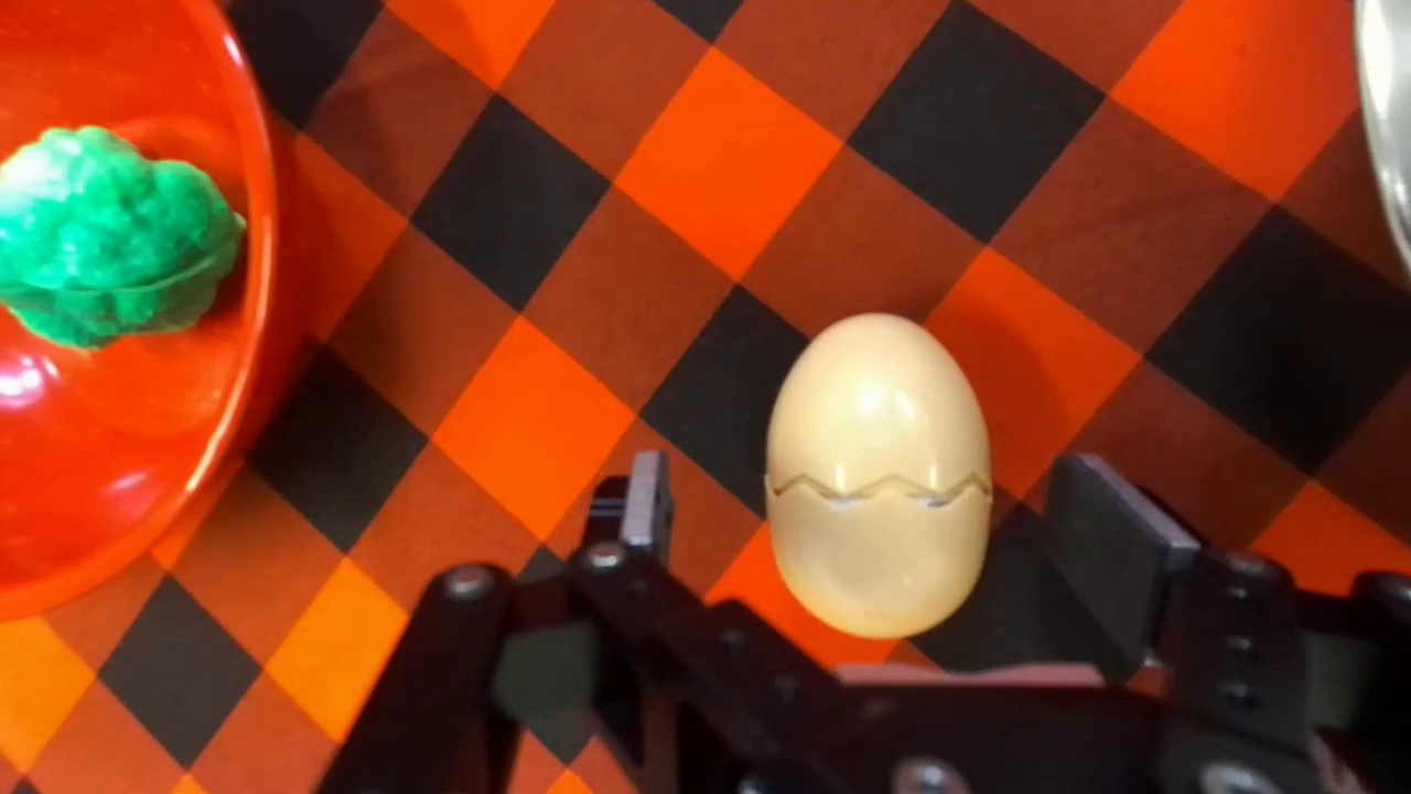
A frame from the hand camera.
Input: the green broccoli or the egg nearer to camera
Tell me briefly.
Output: the egg
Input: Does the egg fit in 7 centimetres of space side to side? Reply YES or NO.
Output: YES
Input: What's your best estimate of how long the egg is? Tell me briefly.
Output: I'd guess 6.5 centimetres.
